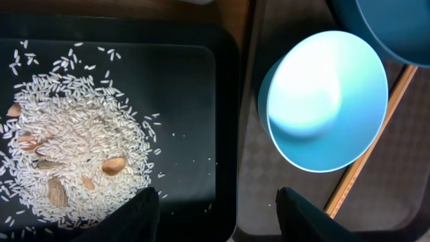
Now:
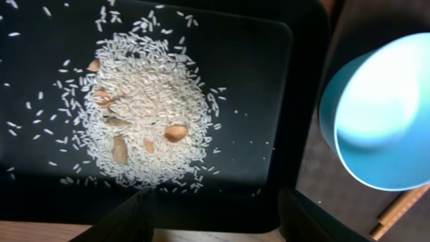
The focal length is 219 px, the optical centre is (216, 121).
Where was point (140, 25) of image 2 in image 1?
[60, 65]
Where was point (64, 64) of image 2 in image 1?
out of view
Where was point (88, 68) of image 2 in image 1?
[8, 114]
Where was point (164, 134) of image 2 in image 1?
[102, 169]
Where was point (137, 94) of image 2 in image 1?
[66, 133]
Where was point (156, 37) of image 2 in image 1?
[79, 74]
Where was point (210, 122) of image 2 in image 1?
[149, 148]
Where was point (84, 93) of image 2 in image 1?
[7, 140]
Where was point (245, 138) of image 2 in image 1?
[187, 157]
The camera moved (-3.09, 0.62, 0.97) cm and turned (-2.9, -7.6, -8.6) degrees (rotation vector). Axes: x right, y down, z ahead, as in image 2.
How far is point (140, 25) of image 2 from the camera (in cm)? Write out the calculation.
Same point in image 1: (60, 65)
Lens distortion: small
With the camera's turn undone = (60, 65) rotated by (2.9, 7.6, 8.6) degrees = (108, 39)
Disparity in x = 108 − 140 = -32 px
Pixels from centre = 108 − 216 = -108 px
Depth = (focal length × move right − pixels from centre × move ahead) ÷ disparity = (219 × (-3.09) − (-108) × 0.97) ÷ (-32) = (-676.71 − (-104.76)) ÷ (-32) = -571.95 ÷ (-32) = 17.9 cm
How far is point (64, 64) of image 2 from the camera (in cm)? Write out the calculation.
Same point in image 1: out of view, so can't triangulate
Estimated depth ≈ 17.7 cm
